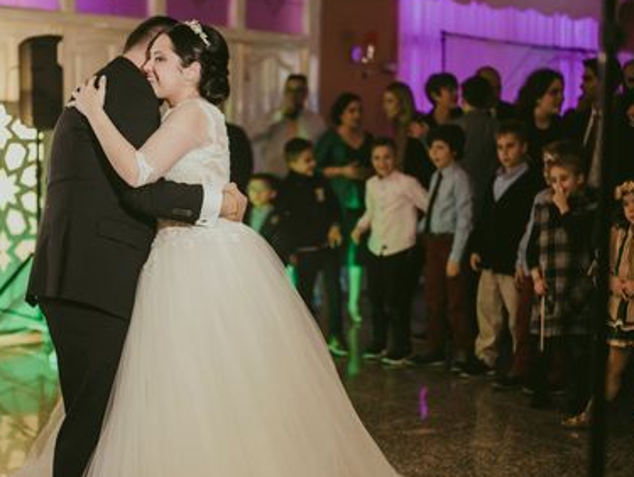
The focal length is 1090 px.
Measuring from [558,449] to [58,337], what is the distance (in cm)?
243

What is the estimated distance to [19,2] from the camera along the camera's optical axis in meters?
7.23

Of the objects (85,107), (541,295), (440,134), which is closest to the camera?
(85,107)

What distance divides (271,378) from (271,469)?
253 mm

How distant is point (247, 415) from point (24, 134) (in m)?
4.30

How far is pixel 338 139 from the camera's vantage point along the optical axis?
7250 mm

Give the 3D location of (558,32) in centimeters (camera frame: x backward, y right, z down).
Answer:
(-1118, 247, -210)

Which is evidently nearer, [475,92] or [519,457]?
[519,457]

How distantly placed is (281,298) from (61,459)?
2.47 ft

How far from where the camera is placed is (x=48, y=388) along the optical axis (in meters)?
5.58

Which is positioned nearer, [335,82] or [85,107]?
[85,107]

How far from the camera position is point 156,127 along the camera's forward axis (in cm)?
300

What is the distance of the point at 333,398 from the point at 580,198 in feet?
7.44

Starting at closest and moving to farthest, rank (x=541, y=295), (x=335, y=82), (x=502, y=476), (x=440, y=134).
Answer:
(x=502, y=476) < (x=541, y=295) < (x=440, y=134) < (x=335, y=82)

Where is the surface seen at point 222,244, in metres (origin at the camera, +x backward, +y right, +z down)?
(-3.07, -0.27, 0.02)

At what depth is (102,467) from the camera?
2836 mm

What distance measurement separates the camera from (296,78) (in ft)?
26.1

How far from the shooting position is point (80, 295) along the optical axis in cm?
285

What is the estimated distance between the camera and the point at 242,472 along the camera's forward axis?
114 inches

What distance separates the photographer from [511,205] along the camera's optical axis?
5608 mm

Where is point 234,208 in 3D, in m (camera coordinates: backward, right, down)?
(-3.12, -0.24, -0.08)

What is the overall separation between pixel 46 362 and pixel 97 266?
11.5 ft

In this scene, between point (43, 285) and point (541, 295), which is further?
point (541, 295)
